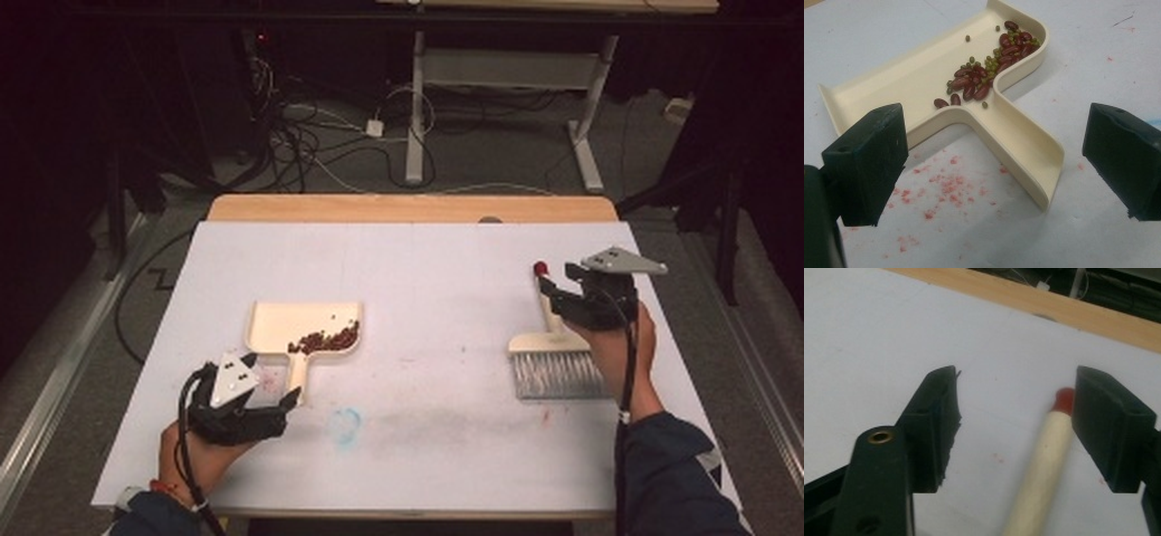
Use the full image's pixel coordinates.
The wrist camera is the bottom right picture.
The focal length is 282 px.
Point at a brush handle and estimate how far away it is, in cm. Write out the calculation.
Location: (1044, 464)
Edges: (1031, 460), (1061, 471)
Span in the image = sqrt((1061 - 1031)^2 + (471 - 460)^2) = 32 px
True span ≈ 2.1 cm
Depth = focal length * true span / span in the image = 282 * 2.1 / 32 = 18.5 cm
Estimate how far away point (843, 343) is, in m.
0.276
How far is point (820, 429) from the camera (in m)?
0.209
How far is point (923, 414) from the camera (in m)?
0.072
